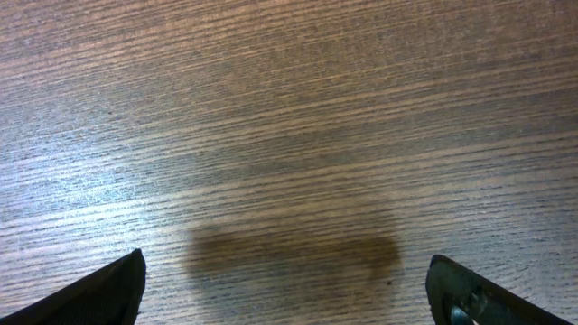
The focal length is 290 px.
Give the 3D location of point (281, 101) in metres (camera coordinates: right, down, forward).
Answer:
(-0.002, -0.024, 0.115)

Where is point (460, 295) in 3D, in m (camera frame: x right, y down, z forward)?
(0.046, 0.036, 0.077)

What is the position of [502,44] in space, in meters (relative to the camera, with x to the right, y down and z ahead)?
(0.083, -0.045, 0.111)

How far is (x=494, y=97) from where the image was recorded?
110 mm

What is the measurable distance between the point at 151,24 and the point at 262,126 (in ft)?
0.207

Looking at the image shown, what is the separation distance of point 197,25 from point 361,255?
0.368ft

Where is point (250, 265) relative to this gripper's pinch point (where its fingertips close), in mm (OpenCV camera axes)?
(-14, 5, 18)

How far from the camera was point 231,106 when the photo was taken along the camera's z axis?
4.59 inches

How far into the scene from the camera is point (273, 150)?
4.50 inches

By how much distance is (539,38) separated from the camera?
0.363ft

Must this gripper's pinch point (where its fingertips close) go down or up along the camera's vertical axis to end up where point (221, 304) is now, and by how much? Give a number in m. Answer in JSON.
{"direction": "down", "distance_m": 0.020}

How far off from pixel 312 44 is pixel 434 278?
0.308ft

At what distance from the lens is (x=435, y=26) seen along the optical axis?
0.114 meters

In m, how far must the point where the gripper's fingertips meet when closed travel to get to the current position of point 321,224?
0.024

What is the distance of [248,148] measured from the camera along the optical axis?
115 millimetres

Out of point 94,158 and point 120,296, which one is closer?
point 120,296

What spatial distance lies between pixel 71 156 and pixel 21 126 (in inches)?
0.97

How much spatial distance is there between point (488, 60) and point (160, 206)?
0.139m

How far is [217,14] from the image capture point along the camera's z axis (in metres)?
0.119

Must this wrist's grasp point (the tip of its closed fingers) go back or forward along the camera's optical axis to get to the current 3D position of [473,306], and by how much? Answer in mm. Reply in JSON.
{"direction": "back", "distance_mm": 22}

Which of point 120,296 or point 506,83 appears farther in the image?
point 506,83

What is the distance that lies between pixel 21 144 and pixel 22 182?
0.015 meters

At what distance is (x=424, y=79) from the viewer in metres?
0.112

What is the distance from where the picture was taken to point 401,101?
113 millimetres
